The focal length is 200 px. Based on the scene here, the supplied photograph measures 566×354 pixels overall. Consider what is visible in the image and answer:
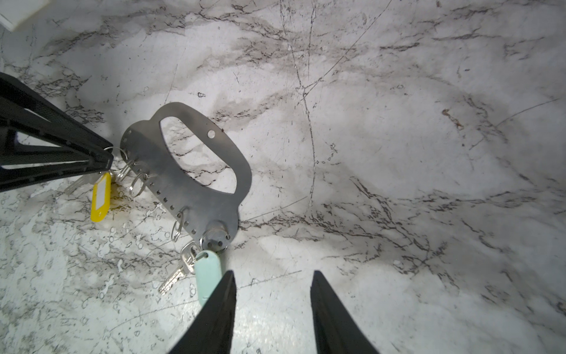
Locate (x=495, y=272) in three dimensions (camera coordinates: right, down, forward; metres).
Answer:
(0.151, 0.066, 0.135)

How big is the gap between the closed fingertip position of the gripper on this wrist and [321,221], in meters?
0.076

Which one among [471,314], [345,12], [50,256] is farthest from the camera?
[50,256]

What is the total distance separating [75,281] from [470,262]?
33.5 centimetres

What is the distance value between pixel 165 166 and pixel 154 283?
99 millimetres

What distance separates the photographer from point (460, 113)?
152 millimetres

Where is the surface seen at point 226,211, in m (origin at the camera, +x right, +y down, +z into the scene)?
(-0.042, 0.034, 0.173)

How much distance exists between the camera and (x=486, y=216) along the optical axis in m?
0.140

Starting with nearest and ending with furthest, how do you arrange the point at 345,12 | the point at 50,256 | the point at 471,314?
the point at 471,314 → the point at 345,12 → the point at 50,256

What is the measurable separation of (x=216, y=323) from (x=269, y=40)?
0.205 m

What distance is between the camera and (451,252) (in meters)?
0.140

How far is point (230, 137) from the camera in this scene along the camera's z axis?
18.2 cm

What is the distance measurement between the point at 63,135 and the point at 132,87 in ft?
0.269

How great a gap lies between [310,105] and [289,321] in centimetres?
16.5

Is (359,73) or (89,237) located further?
(89,237)

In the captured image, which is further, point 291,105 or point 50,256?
point 50,256

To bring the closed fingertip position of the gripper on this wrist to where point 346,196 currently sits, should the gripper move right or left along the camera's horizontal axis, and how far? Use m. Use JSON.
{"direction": "right", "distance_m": 0.059}

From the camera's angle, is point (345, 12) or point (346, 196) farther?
point (345, 12)

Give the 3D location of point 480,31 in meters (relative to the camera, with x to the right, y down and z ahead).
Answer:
(0.164, -0.102, 0.157)

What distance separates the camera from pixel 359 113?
0.165 meters

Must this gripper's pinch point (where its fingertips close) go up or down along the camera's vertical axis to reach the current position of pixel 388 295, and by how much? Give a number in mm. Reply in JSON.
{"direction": "down", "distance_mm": 35}

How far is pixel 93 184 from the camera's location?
0.202 m

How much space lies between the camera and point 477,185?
0.143 metres

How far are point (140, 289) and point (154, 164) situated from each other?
4.18 inches

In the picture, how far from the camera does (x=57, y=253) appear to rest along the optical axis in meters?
0.198

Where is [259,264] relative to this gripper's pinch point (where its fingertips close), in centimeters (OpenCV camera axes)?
(-1.2, 2.2, 6.8)

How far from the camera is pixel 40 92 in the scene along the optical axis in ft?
0.764
